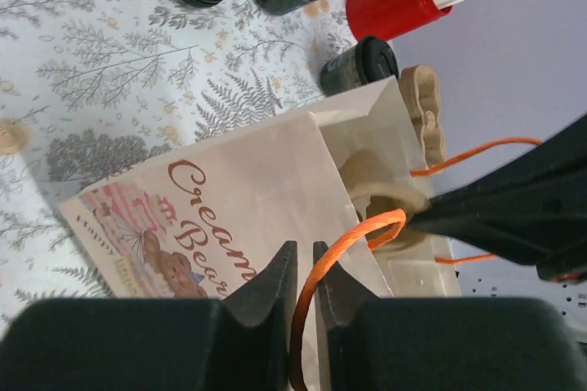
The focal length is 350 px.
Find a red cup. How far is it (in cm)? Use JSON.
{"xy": [380, 18], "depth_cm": 60.8}
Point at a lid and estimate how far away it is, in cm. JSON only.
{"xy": [375, 59], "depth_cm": 50.3}
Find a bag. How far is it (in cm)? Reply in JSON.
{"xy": [183, 224], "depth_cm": 21.6}
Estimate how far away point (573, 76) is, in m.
0.638
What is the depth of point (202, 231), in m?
0.210
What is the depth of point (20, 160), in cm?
29.4
